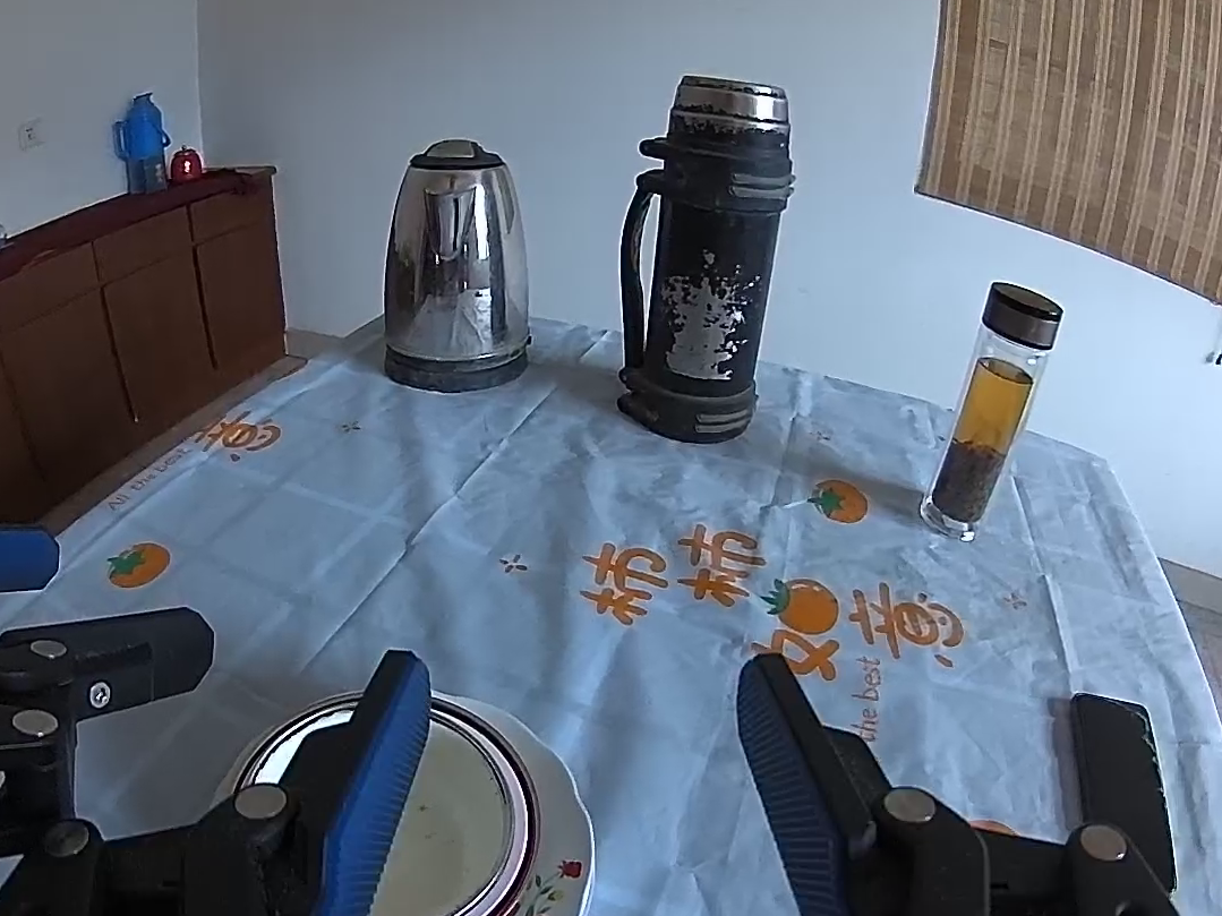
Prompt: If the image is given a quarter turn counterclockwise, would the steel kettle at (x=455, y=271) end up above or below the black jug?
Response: below

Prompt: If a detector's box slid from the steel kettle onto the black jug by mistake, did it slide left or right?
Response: right

